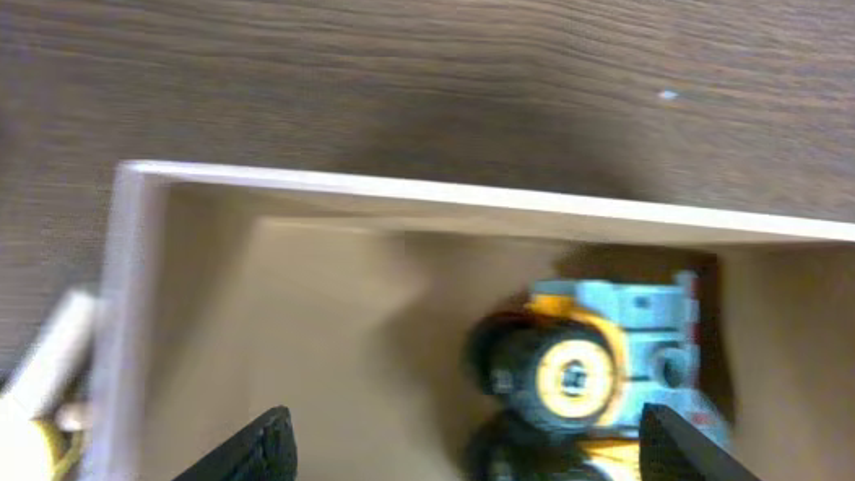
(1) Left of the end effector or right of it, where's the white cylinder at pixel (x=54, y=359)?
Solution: left
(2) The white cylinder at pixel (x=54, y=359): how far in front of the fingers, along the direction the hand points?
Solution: approximately 0.088 m
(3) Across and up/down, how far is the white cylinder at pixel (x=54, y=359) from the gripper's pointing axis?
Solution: left 0.150 m / down 0.050 m
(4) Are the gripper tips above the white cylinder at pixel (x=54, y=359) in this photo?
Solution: no
